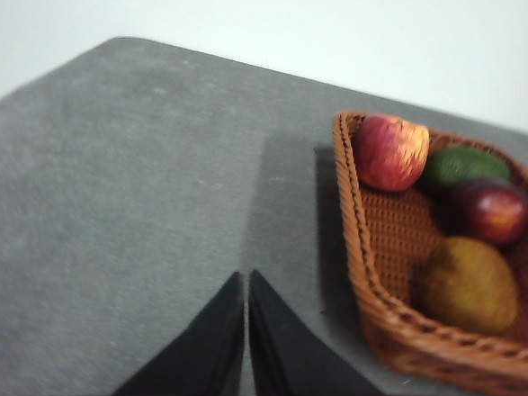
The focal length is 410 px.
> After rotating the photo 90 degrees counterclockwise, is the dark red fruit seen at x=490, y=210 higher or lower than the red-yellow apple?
higher
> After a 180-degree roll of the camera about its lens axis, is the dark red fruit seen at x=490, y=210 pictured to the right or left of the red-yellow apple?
left
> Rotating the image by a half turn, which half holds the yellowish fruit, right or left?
left
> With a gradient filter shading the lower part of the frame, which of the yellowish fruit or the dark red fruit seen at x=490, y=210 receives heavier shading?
the yellowish fruit
